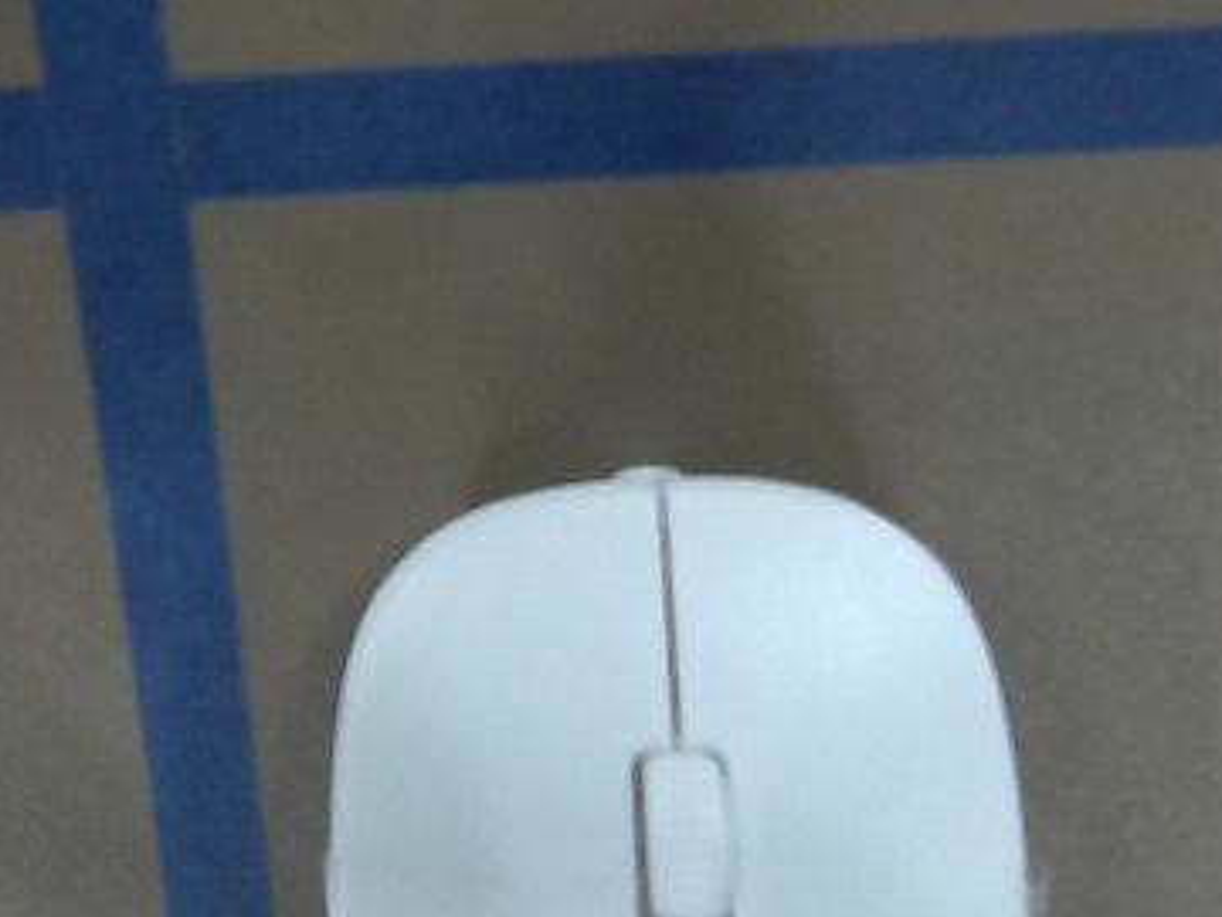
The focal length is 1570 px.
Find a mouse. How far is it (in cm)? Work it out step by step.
Location: (677, 840)
Endpoints: (330, 801), (1016, 801)
Span in pixels = 1016 - 330 = 686 px
True span ≈ 5.2 cm
Distance = focal length × true span / span in pixels = 1570 × 5.2 / 686 = 11.9 cm
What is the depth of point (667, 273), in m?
0.13
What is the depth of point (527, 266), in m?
0.13
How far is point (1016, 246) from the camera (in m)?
0.13
